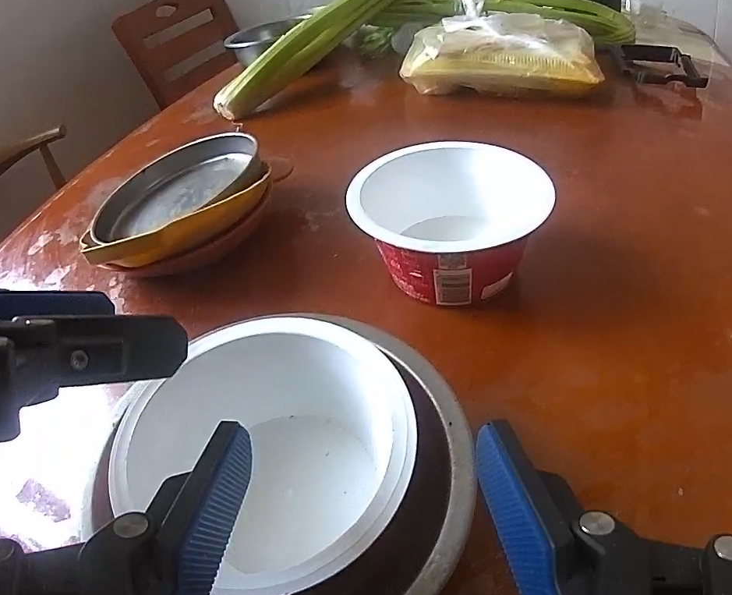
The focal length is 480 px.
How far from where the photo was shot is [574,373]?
21.1cm

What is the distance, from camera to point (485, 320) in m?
0.244

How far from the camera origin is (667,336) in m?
0.215

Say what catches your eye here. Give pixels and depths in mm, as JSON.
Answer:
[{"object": "steel bowl", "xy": [435, 579], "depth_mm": 117}]

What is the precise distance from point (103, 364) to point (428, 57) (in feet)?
1.425

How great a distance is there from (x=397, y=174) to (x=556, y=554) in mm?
239

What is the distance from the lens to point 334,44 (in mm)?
535

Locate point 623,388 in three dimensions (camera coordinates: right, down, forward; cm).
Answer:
(12.1, 4.2, 19.9)

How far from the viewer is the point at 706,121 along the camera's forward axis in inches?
15.55

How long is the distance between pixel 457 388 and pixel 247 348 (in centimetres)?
9.7

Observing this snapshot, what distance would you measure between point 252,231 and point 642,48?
58.1 cm

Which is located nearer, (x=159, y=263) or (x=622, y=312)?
(x=622, y=312)

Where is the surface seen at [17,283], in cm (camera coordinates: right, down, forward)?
(-31.4, -1.4, 34.8)

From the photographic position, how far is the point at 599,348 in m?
0.219

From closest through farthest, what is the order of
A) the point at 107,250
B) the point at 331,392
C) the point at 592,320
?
the point at 331,392, the point at 592,320, the point at 107,250

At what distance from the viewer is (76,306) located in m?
0.158

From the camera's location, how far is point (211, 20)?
3.895 feet

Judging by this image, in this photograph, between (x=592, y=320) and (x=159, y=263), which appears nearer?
(x=592, y=320)
